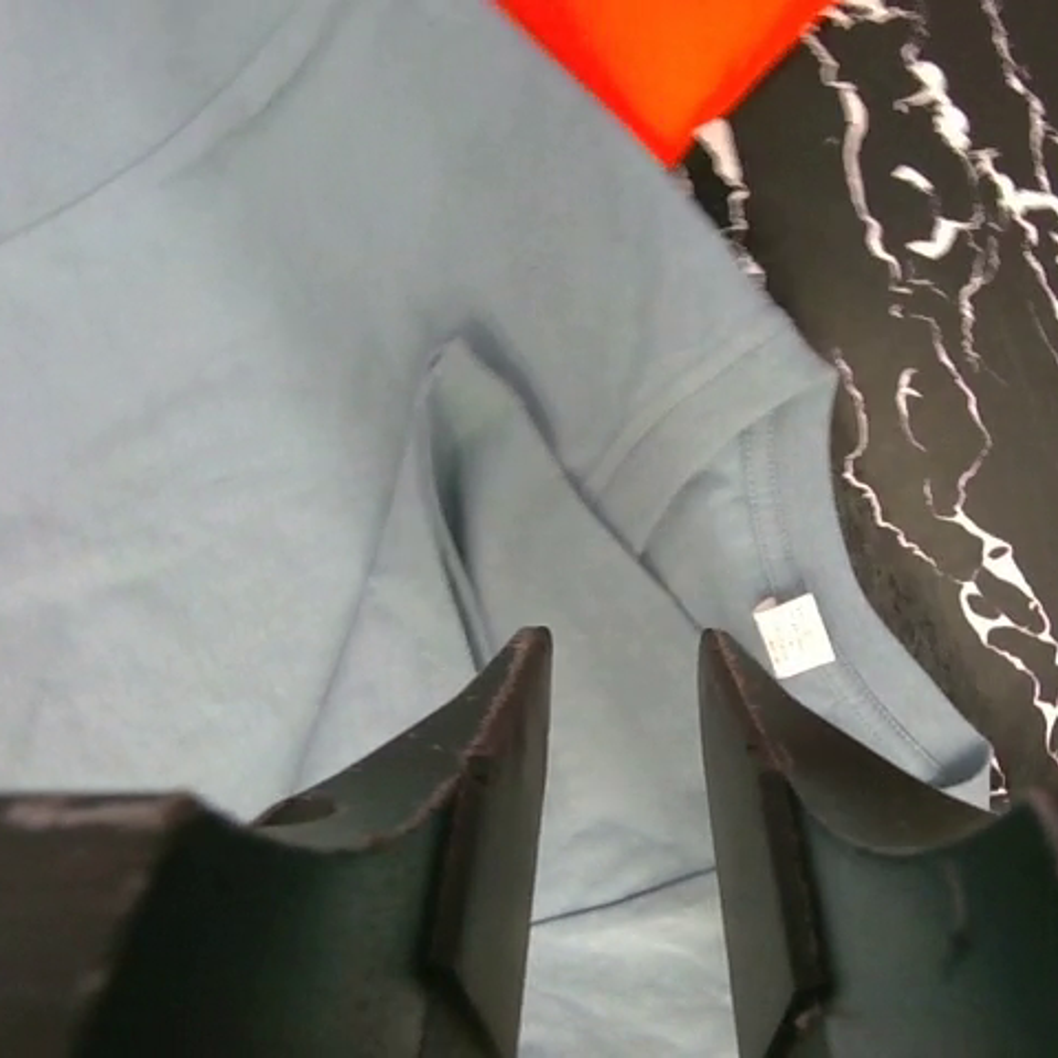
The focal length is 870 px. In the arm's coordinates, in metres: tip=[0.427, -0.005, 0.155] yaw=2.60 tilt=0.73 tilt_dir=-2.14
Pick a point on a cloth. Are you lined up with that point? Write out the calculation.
Cloth: at (342, 364)
Spot straight below the gripper: (616, 535)
Gap right in the image ≈ -0.087 m
Gap up in the image ≈ 0.056 m
Image right, in the arm's axes = (cos(yaw), sin(yaw)) = (cos(2.60), sin(2.60)) = (-0.857, 0.516)
Image up, in the arm's axes = (-sin(yaw), cos(yaw)) = (-0.516, -0.857)
Move = gap right * image right + gap up * image up = -0.087 * (-0.857, 0.516) + 0.056 * (-0.516, -0.857) = (0.046, -0.093) m
Target = tip + move = (0.427, -0.005) + (0.046, -0.093) = (0.473, -0.098) m
Length of the move = sqrt(0.046^2 + (-0.093)^2) = 0.104 m
Lined up (within 0.02 m)? 0.104 >= 0.02, so no
